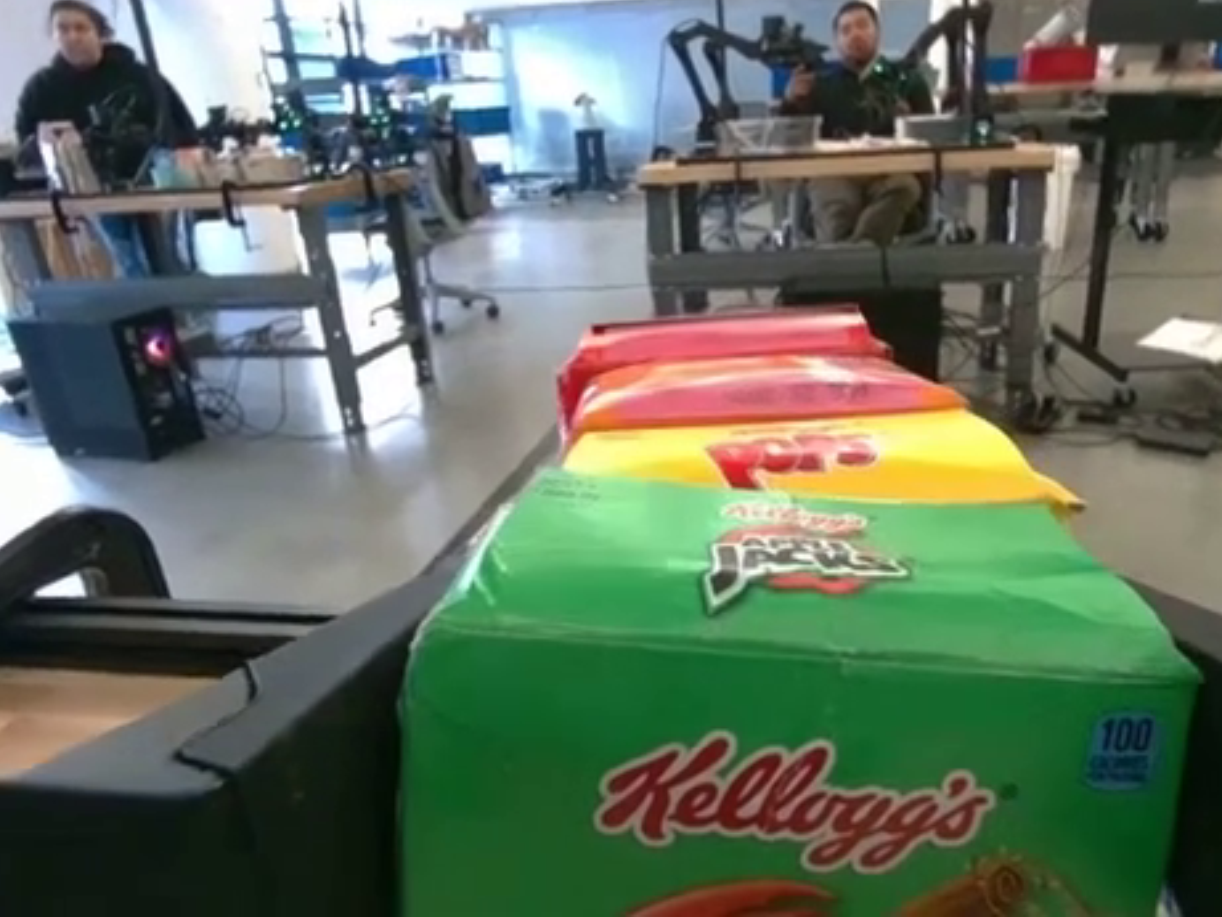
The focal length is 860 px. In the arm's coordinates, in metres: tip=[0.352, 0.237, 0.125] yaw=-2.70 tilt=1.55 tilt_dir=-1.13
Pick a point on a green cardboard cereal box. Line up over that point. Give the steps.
Green cardboard cereal box: pixel (780, 706)
Going straight down, the gripper lands at: (776, 597)
Error right in the picture ≈ -0.004 m
Error up in the picture ≈ -0.034 m
Picture right, in the arm's axes = (cos(yaw), sin(yaw)) = (cos(-2.70), sin(-2.70)) = (-0.904, -0.427)
Picture up, in the arm's axes = (-sin(yaw), cos(yaw)) = (0.427, -0.904)
Move = error right · picture right + error up · picture up = -0.004 · (-0.904, -0.427) + (-0.034) · (0.427, -0.904) = (-0.011, 0.032) m
Goal = tip + move = (0.352, 0.237) + (-0.011, 0.032) = (0.341, 0.269) m
Length of the move = √((-0.011)² + 0.032²) = 0.034 m
Already lined up (within 0.02 m)? 0.034 ≥ 0.02, so no
